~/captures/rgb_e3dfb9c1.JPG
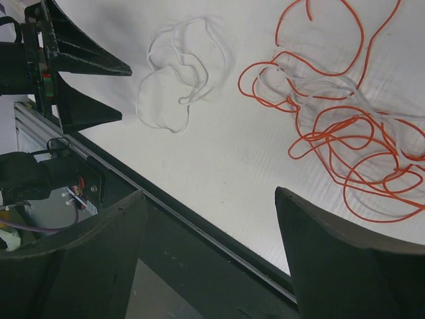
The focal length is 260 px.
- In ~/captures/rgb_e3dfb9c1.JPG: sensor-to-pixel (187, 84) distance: 13.4 inches
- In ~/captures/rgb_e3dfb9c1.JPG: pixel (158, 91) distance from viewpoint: 14.7 inches
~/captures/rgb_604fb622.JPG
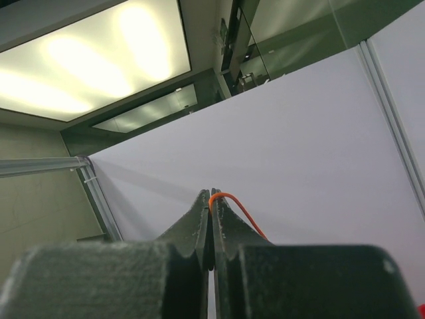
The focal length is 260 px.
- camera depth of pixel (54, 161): 27.3 inches
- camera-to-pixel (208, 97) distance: 179.1 inches
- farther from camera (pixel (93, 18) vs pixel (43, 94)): Pixel (43, 94)
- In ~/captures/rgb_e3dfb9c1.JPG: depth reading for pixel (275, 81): 10.7 inches
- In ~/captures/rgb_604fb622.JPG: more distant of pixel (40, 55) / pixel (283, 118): Pixel (40, 55)
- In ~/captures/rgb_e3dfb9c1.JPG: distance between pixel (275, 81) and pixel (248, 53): 1.8 inches
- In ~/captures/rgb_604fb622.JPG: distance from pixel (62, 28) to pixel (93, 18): 9.8 inches
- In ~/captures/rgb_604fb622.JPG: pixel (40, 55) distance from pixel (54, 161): 84.8 inches
